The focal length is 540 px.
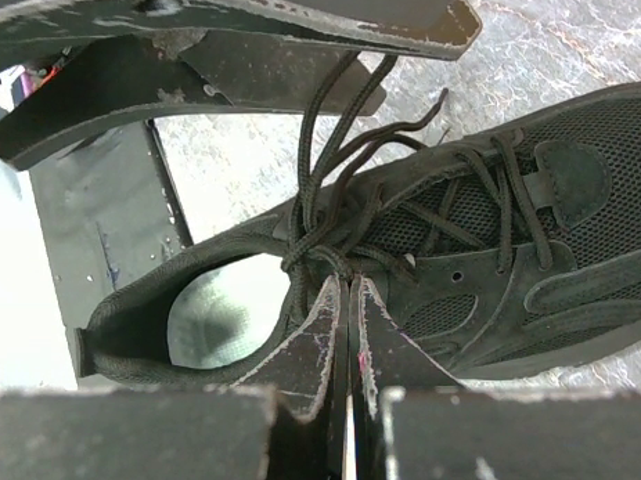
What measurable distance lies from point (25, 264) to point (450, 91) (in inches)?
13.38

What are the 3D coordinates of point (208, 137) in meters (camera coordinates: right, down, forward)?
(-0.073, -0.067, 0.357)

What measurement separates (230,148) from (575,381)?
0.237m

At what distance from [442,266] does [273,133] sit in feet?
0.606

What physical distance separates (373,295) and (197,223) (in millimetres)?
242

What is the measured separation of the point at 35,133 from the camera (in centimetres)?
15.5

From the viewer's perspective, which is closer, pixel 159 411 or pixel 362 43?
pixel 159 411

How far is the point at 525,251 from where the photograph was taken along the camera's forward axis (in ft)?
0.579

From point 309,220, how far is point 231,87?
0.162 ft

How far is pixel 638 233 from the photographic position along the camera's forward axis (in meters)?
0.175

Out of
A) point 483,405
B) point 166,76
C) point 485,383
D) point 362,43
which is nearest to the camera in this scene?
point 483,405

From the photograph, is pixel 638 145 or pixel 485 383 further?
pixel 485 383

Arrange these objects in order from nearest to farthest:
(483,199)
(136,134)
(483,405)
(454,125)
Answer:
(483,405), (483,199), (454,125), (136,134)

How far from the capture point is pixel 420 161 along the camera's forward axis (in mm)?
191

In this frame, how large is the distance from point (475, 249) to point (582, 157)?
48 mm

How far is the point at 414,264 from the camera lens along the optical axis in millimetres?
178

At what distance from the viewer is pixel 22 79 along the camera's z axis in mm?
455

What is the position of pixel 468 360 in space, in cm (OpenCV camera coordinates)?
(5.7, 4.6, 20.8)

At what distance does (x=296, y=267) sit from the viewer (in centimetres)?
18.6

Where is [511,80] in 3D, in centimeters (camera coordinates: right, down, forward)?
(9.6, -8.0, 26.4)

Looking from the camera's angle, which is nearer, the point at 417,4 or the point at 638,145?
the point at 417,4

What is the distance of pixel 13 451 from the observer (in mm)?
34

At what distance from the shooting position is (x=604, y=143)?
0.572 feet
